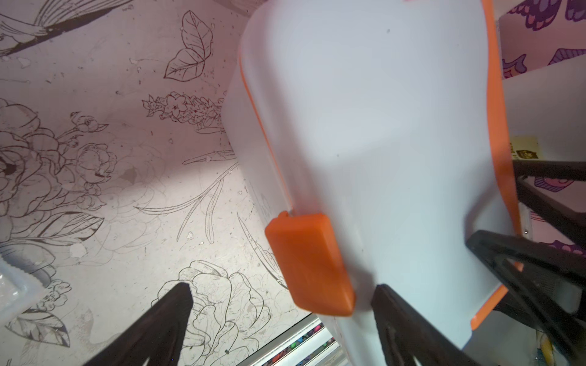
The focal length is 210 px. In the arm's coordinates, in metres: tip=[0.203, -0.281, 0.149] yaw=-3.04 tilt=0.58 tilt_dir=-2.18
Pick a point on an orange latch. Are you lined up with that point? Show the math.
Orange latch: at (309, 262)
Where the gripper would land: (232, 225)
Gap right in the picture ≈ 0.009 m
Gap up in the picture ≈ 0.016 m (as if seen from straight overhead; perspective puts the point's pixel below the landing spot)
Picture right, in the arm's axes = (cos(yaw), sin(yaw)) = (cos(-3.04), sin(-3.04)) = (-0.995, -0.101)
Picture up, in the arm's axes = (-sin(yaw), cos(yaw)) = (0.101, -0.995)
Move = gap right × picture right + gap up × picture up = 0.009 × (-0.995, -0.101) + 0.016 × (0.101, -0.995) = (-0.007, -0.017) m
New position = tip + move = (0.203, -0.281) + (-0.007, -0.017) = (0.196, -0.298) m
Length of the move = √((-0.007)² + (-0.017)²) = 0.018 m
Lined up (within 0.02 m)? 0.018 < 0.02, so yes
